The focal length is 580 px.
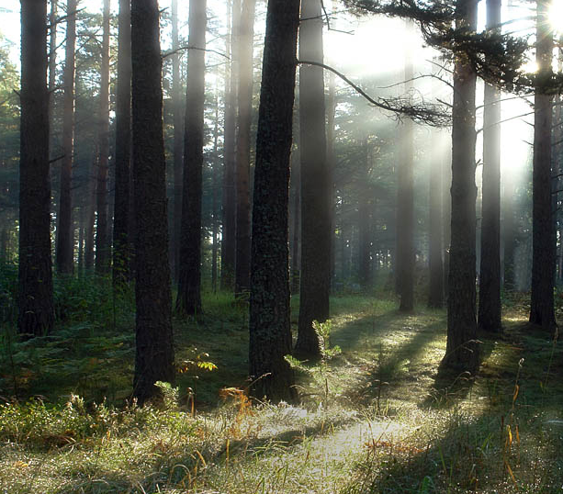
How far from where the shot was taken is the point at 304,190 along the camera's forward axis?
11.5 meters

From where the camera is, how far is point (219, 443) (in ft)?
15.3

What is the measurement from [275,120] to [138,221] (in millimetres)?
2170

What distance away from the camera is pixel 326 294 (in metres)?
11.4

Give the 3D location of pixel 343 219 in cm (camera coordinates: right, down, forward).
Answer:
(488, -215, 4540)

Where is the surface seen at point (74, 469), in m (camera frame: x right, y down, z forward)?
(-1.46, 1.57, 4.13)

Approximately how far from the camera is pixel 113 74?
1432 inches

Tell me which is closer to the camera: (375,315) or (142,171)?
(142,171)

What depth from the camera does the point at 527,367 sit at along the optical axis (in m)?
10.9

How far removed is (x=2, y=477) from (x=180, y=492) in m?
1.35

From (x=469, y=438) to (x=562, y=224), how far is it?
173 feet

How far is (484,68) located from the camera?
7528 millimetres

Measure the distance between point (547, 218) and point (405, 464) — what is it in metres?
13.5

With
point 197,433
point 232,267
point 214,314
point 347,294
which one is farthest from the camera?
point 347,294

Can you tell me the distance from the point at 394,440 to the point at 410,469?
2.20ft

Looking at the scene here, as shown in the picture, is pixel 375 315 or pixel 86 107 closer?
pixel 375 315

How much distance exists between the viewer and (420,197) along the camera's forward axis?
43.0m

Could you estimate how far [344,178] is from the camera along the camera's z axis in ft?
113

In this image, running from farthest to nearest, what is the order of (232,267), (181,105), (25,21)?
(181,105) → (232,267) → (25,21)

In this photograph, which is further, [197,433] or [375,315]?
[375,315]

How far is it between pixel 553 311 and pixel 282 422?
12.0 meters

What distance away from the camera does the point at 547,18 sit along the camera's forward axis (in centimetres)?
1022

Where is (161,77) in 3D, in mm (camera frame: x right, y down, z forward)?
(-1534, -2165, 7350)
